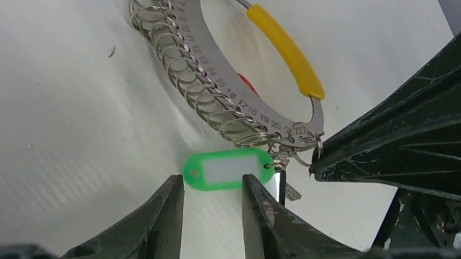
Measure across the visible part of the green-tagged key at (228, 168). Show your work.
Real size ≈ 2.0 cm
Opposite edges: (226, 150), (231, 188)
Apparent size = sqrt((231 - 226)^2 + (188 - 150)^2) = 38 px
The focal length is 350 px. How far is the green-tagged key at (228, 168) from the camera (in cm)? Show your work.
Depth = focal length * real size / apparent size = 350 * 2.0 / 38 = 18.4 cm
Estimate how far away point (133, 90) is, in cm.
18.0
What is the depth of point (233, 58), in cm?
22.9
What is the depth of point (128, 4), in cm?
18.9
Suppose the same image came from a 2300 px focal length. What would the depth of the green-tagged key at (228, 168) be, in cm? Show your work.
Depth = focal length * real size / apparent size = 2300 * 2.0 / 38 = 121.1 cm
